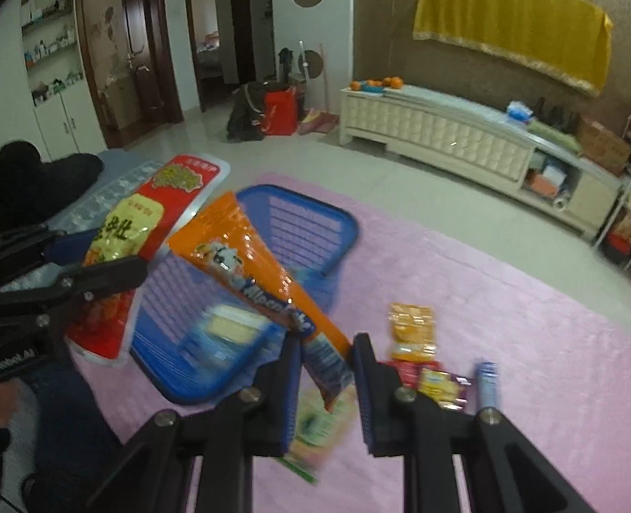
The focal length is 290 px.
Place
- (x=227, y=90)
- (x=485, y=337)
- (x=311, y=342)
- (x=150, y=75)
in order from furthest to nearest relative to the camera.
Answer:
(x=227, y=90), (x=150, y=75), (x=485, y=337), (x=311, y=342)

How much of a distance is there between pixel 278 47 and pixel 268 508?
2.462 metres

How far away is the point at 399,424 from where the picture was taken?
0.220ft

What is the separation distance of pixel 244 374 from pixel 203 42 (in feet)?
15.527

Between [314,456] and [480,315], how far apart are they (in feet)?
0.958

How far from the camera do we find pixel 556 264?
3.175 ft

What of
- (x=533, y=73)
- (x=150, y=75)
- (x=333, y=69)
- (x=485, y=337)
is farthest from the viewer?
(x=150, y=75)

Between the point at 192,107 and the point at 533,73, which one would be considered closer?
the point at 533,73

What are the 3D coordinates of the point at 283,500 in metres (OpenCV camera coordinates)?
(-0.035, 0.245, 0.208)

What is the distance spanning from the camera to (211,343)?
29.2 cm

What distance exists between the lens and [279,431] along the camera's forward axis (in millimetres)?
64

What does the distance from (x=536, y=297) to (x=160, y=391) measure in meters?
0.524

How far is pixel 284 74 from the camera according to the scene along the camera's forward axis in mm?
1803

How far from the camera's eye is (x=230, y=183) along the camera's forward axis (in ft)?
4.896

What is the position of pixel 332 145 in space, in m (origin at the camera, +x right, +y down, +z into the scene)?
(0.103, -0.718, 1.738)

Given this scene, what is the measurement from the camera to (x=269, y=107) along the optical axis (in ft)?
5.688

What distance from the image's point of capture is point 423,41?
1.276 m

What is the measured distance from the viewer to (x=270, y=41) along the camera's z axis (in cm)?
258.1

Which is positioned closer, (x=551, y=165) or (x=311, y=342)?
(x=311, y=342)

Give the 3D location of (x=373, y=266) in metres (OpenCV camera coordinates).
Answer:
(0.088, 0.015, 0.428)

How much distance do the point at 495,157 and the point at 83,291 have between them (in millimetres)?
1618

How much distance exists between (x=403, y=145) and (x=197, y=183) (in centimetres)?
158.4

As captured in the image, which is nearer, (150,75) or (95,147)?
(95,147)
